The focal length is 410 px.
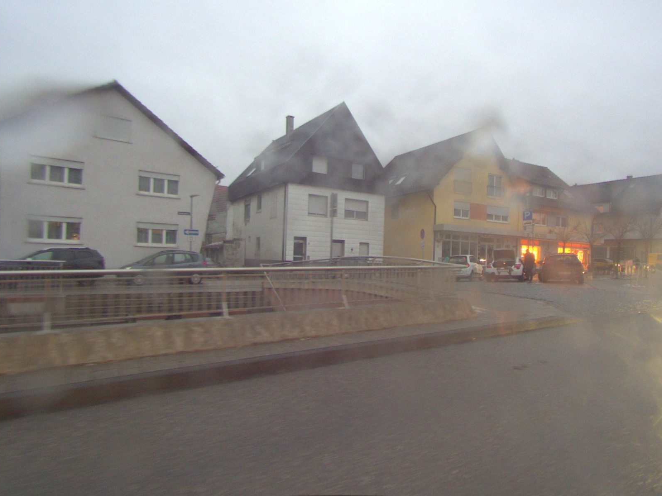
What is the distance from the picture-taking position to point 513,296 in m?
11.2

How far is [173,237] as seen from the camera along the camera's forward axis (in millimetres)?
24108

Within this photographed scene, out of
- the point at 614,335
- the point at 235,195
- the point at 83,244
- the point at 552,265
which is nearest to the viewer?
the point at 614,335

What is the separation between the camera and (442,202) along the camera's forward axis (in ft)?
113

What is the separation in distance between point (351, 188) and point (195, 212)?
12.2 meters

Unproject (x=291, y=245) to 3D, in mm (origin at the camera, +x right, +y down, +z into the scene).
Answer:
(-2768, -193, 29149)

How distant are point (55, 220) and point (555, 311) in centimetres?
2253

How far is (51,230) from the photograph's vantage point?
2080 cm

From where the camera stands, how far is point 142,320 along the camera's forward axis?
1267 centimetres

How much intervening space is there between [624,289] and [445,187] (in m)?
21.9

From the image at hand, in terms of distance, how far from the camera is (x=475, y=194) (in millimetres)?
36381

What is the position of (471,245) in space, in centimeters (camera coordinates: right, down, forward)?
(1273, -19, 3666)

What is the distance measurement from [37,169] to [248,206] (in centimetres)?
1661

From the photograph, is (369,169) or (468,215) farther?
(468,215)

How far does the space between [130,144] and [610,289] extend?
23.4 m

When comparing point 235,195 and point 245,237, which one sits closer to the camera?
point 245,237

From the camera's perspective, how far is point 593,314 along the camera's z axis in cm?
923

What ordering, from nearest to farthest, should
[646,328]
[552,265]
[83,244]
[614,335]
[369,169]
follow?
1. [614,335]
2. [646,328]
3. [552,265]
4. [83,244]
5. [369,169]

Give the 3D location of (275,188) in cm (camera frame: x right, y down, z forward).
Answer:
(-409, -426, 3044)

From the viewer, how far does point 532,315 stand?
8.04 metres

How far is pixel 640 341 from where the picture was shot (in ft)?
21.7

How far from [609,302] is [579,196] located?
135 ft

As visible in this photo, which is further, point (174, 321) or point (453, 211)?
point (453, 211)
